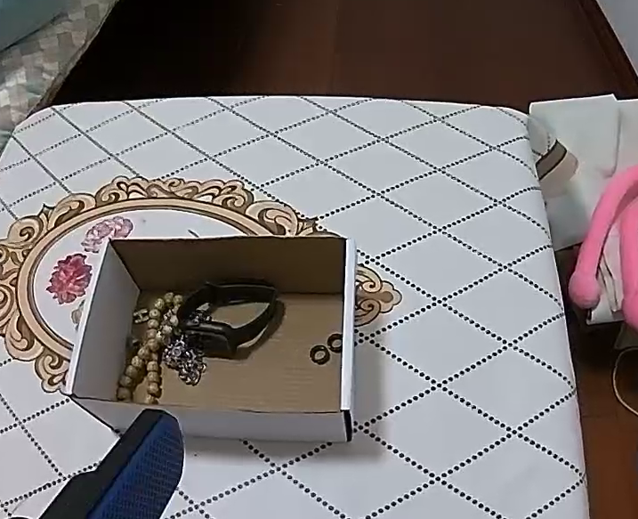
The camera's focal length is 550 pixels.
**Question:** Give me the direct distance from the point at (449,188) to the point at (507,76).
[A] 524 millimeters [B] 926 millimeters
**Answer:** B

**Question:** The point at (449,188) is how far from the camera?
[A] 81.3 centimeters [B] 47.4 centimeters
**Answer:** B

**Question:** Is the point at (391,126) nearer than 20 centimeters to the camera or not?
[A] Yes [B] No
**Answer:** B

